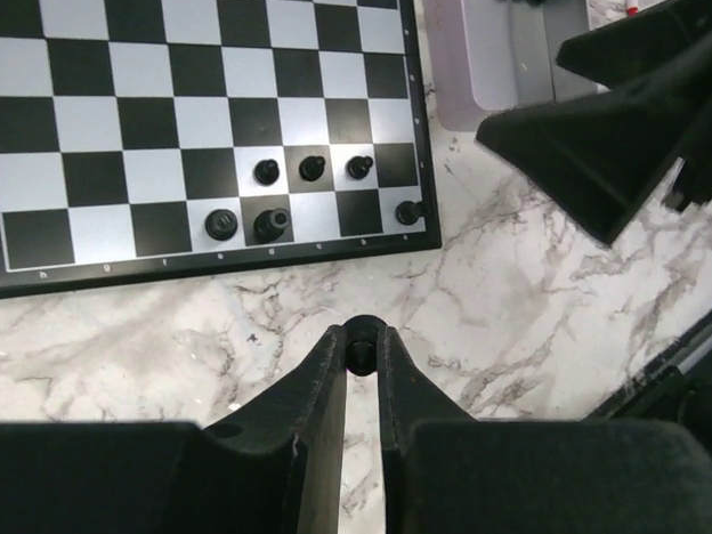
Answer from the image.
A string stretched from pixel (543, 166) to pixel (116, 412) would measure 0.281 m.
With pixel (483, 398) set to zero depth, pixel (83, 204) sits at -0.098 m.
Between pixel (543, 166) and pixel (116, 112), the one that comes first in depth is pixel (543, 166).
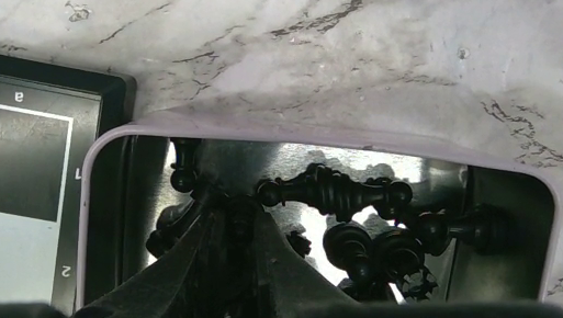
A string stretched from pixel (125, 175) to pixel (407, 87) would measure 0.096 m.
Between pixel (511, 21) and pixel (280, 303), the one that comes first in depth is pixel (280, 303).
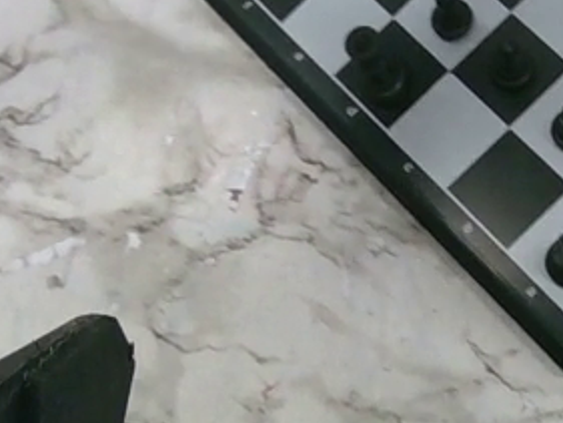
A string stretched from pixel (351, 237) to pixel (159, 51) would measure 0.120 m.
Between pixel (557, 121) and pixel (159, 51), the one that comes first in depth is pixel (557, 121).
